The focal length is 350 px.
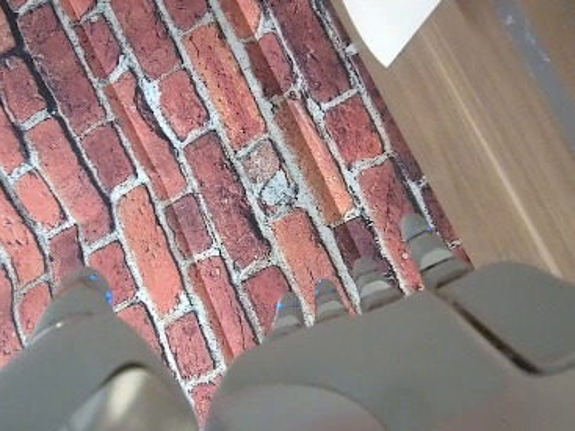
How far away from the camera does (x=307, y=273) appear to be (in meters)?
0.48

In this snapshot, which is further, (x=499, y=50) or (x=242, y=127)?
(x=242, y=127)

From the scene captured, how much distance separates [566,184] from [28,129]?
0.66 m

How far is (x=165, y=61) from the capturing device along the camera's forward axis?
0.52 m

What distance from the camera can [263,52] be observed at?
0.51 m

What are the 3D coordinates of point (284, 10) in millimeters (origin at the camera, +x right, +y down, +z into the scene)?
(-5, -268, 507)

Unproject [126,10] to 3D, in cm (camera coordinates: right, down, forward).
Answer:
(-24.1, -28.0, 52.3)

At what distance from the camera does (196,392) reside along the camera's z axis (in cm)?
48.4

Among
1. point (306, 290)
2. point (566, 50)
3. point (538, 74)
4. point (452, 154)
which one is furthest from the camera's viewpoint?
point (306, 290)

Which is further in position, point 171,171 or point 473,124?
point 171,171

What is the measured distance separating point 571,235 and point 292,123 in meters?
0.34

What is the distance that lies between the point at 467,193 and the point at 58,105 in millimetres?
574

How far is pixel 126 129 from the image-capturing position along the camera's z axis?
0.52m

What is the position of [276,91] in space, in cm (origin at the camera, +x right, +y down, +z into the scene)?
(-1.6, -16.3, 50.7)

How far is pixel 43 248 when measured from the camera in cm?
54.3

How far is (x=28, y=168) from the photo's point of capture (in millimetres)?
528

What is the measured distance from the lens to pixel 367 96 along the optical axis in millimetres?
493

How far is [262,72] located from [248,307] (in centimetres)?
31.0

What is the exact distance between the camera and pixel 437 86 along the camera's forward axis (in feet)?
1.14

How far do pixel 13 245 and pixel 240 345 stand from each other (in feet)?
1.31

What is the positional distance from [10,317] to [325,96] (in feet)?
1.87

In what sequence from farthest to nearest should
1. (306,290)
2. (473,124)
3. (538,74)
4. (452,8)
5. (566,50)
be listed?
(306,290) > (473,124) > (452,8) > (538,74) > (566,50)
